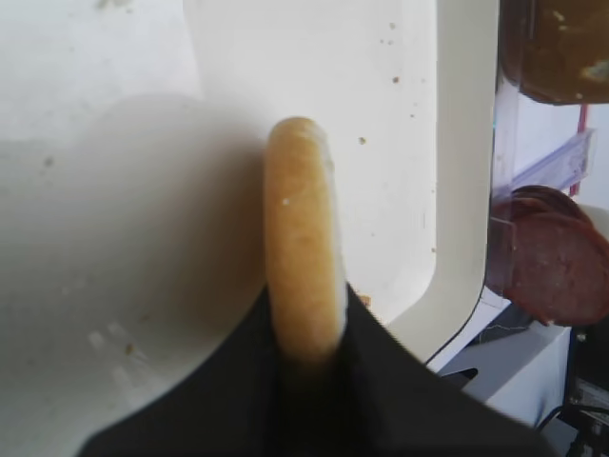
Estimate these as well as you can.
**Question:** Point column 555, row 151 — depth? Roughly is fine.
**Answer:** 13 inches from the camera.

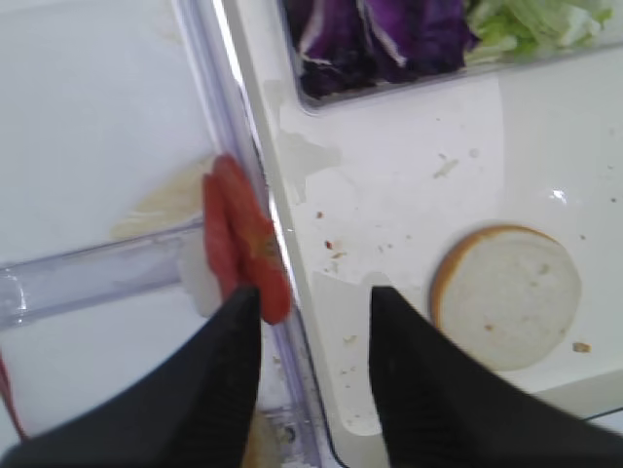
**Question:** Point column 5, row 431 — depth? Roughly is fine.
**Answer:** 12 inches from the camera.

